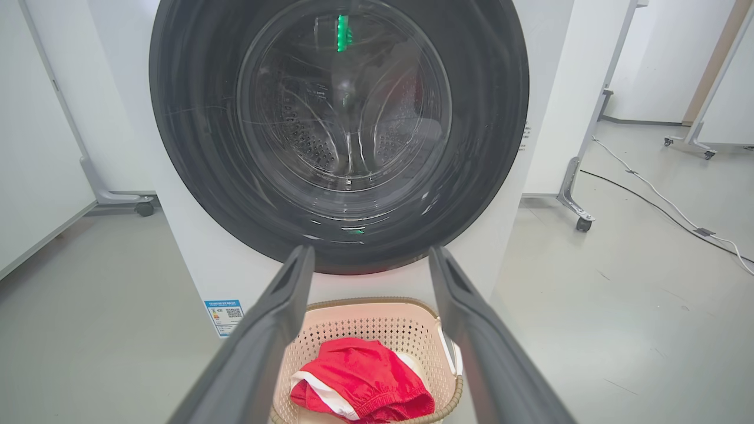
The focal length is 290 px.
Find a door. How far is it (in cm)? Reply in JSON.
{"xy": [338, 129], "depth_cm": 44.2}
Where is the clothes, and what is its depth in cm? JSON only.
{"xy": [359, 383], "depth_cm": 43.5}
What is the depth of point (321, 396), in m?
0.432
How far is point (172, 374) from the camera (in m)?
0.551
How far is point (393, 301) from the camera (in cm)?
55.5
